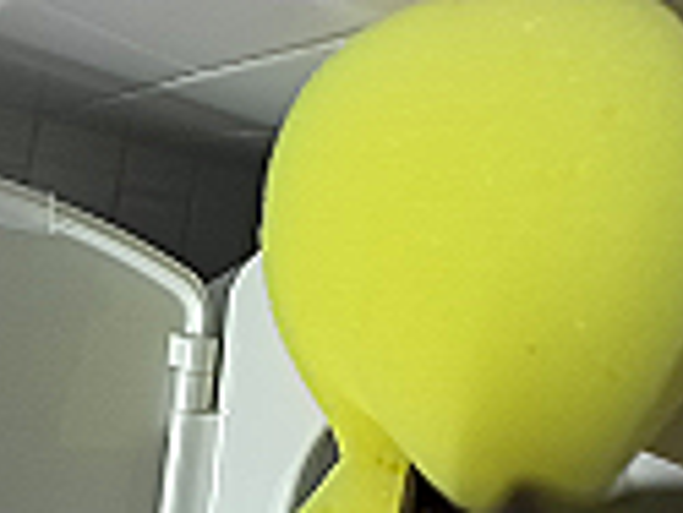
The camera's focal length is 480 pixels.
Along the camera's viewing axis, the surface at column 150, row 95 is 314 mm out.
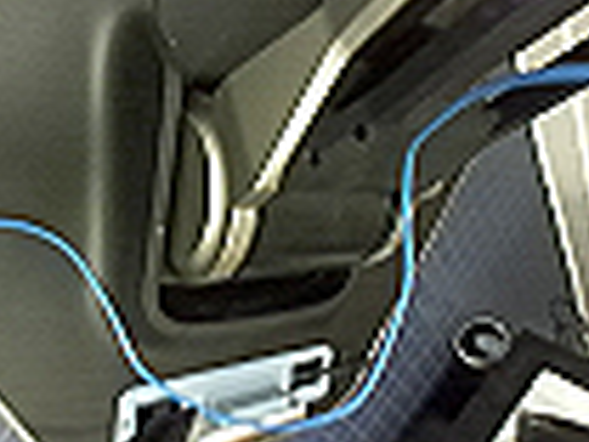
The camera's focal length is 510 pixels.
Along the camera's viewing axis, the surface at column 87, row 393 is 343 mm out.
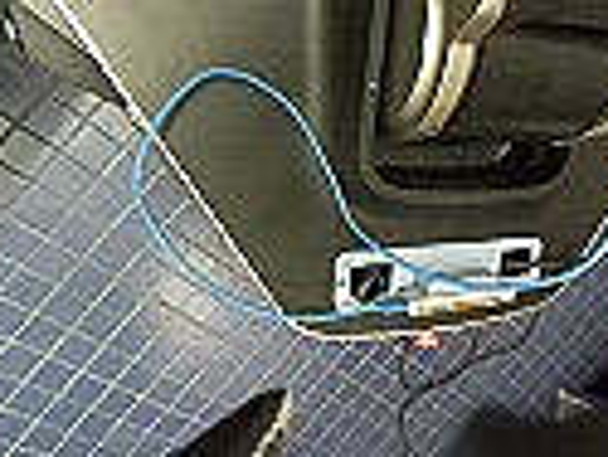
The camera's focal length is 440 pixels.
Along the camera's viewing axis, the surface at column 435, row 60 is 246 mm out.
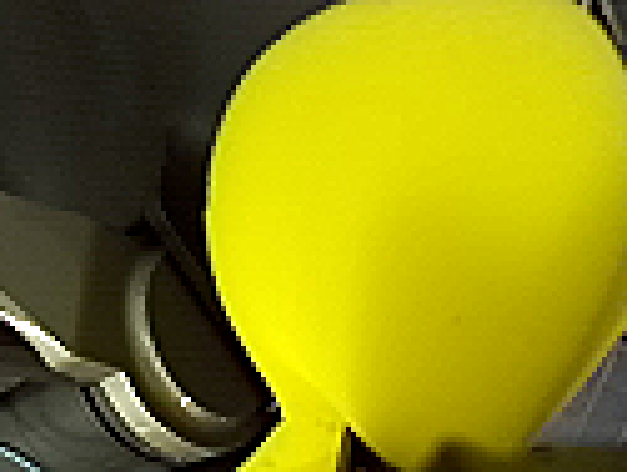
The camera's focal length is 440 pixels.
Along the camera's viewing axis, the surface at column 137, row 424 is 203 mm out.
